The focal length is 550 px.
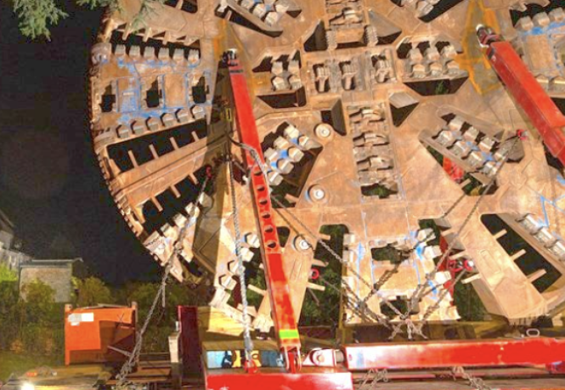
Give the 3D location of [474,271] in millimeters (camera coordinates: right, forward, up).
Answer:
(3271, 10236, -1325)

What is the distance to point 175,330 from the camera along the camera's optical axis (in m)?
9.34

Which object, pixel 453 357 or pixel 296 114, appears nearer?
pixel 453 357

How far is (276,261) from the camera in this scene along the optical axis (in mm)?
7823

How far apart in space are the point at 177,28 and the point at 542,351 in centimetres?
836

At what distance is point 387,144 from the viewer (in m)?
10.6

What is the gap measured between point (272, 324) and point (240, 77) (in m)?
4.46

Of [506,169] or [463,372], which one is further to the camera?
[506,169]

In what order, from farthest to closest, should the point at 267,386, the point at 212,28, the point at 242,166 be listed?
1. the point at 212,28
2. the point at 242,166
3. the point at 267,386

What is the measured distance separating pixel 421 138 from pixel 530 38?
2.63m

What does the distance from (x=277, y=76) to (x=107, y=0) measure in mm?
3564

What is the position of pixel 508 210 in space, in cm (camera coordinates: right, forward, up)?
(383, 1023, -26)

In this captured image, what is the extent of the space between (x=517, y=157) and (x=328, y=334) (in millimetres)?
4727

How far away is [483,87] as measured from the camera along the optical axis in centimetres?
1073

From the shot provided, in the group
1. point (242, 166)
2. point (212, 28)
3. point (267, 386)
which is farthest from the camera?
point (212, 28)

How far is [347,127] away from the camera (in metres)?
10.6

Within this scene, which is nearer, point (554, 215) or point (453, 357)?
point (453, 357)

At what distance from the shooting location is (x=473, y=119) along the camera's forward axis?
10676 millimetres

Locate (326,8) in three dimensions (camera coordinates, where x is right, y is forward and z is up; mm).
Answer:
(828, 11036, 3656)

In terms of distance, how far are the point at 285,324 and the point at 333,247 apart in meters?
13.3

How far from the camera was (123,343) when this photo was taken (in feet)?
33.6

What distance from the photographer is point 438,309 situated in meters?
10.3

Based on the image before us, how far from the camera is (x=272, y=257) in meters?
7.83
